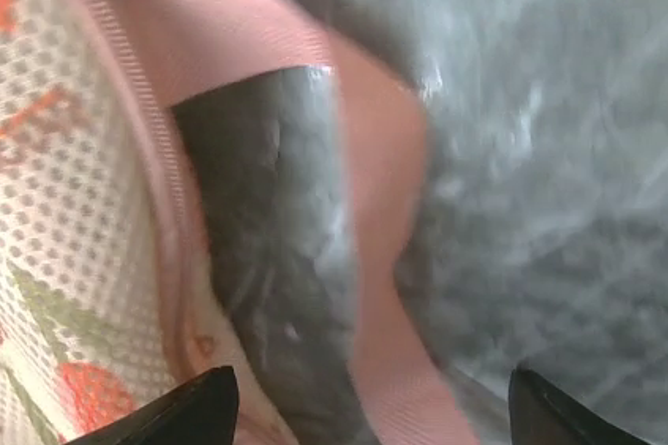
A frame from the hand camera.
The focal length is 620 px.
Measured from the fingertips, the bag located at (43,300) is 3 in away.
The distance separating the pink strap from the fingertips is 3 in.
